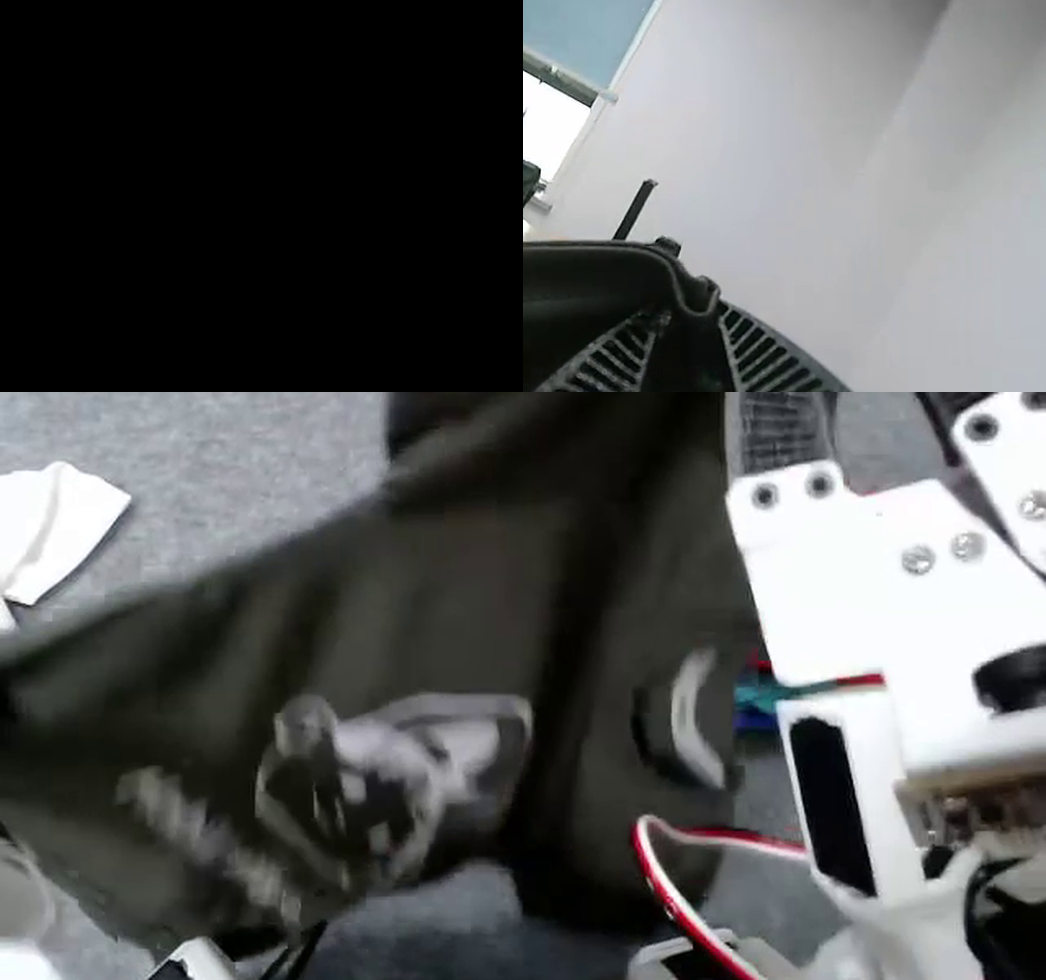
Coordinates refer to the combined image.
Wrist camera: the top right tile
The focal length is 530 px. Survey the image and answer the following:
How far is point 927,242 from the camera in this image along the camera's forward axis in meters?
1.747

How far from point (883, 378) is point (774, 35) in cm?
134.6

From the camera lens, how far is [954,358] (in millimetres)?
1352

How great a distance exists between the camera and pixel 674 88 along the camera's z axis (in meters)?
2.107

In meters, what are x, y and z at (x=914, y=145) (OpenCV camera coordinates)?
(0.450, -0.176, 1.927)

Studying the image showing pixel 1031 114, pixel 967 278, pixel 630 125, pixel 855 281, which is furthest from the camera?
pixel 630 125

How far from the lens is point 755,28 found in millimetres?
2153

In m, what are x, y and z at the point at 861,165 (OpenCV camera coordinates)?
(0.295, -0.117, 2.103)

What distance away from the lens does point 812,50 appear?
2.163 meters

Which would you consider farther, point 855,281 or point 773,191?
point 773,191

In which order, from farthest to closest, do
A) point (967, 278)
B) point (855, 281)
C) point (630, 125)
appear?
point (630, 125) > point (855, 281) > point (967, 278)

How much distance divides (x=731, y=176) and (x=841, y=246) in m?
0.503

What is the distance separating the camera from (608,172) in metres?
2.059

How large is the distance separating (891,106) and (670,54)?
89.0cm

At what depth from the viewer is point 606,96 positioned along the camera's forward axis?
2061 mm

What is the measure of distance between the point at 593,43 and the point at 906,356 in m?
1.623

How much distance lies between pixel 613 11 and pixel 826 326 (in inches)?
58.01

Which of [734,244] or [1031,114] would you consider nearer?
[1031,114]

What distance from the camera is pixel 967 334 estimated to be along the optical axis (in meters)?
1.353

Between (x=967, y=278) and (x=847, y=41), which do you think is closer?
(x=967, y=278)

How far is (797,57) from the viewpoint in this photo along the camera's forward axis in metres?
2.155

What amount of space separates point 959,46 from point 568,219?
1.578m

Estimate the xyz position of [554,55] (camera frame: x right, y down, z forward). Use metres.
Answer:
(-0.914, -0.558, 2.070)
